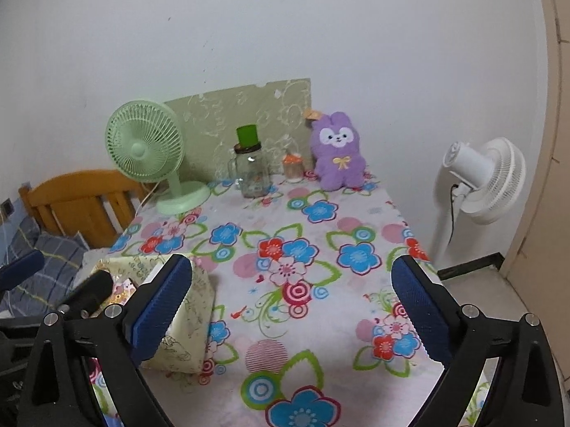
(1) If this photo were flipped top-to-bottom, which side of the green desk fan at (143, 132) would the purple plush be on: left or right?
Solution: Right.
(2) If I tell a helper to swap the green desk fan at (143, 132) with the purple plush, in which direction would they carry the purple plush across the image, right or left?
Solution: Left.
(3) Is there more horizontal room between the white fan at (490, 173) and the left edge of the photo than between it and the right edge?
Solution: Yes.
